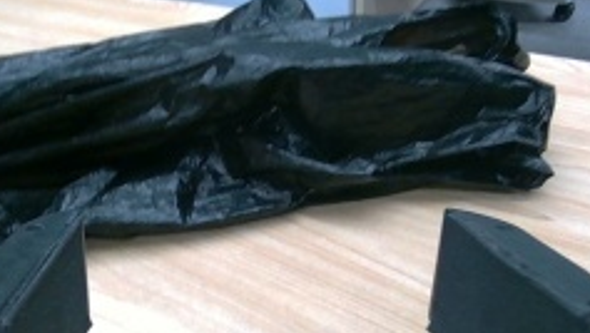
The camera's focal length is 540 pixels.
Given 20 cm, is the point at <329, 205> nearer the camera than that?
Nope
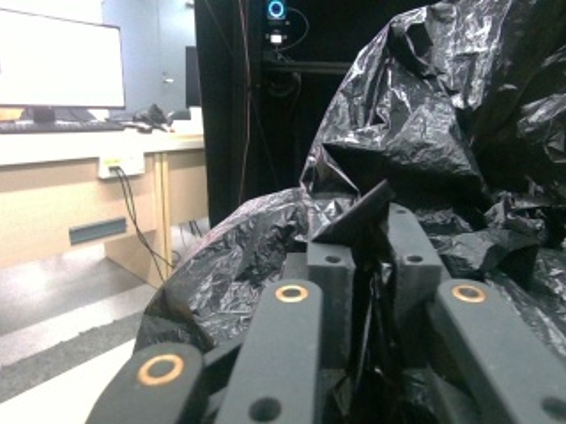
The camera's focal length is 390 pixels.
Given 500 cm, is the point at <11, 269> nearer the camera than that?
Yep
